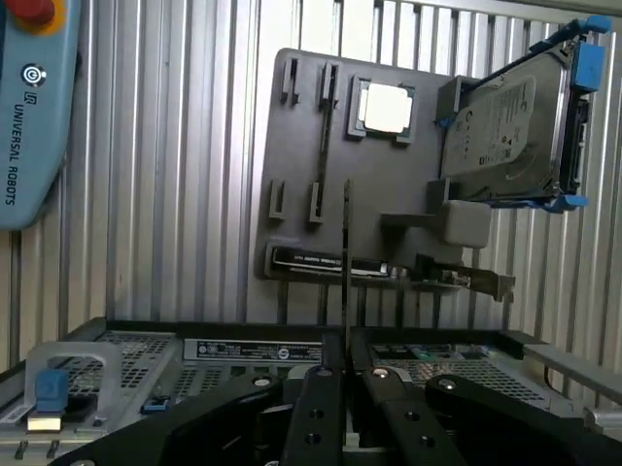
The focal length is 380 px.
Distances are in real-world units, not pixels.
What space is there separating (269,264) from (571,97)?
242 mm

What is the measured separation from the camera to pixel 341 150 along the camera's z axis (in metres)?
0.361

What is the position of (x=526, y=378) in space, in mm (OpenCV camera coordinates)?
(177, 115, 310)

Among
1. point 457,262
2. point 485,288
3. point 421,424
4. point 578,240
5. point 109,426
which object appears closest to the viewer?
point 421,424

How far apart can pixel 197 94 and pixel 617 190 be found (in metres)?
0.463

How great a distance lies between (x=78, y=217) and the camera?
0.339 meters

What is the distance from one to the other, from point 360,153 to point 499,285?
0.564 ft

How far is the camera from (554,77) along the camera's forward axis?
0.240 m

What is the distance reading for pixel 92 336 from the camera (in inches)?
12.22

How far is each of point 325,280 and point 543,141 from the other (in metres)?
0.209

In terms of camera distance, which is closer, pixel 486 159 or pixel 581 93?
pixel 581 93

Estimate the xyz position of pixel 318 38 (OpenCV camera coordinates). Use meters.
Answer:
(0.008, -0.190, 0.361)

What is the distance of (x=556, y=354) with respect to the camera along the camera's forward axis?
0.325m

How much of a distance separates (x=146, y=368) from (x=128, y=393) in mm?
39

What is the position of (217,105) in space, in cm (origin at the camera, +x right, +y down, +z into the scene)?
(-8.6, -12.2, 35.2)

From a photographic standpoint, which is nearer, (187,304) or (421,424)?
(421,424)

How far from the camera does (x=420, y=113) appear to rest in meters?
0.371

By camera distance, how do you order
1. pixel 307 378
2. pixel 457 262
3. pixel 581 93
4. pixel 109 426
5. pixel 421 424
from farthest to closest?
pixel 457 262 > pixel 581 93 > pixel 109 426 > pixel 307 378 > pixel 421 424

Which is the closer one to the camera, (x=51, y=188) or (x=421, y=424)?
(x=421, y=424)

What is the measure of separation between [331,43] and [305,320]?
0.269 metres

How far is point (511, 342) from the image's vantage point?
0.366 meters

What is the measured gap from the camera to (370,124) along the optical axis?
35.0 centimetres

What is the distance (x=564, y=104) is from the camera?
23.5 centimetres
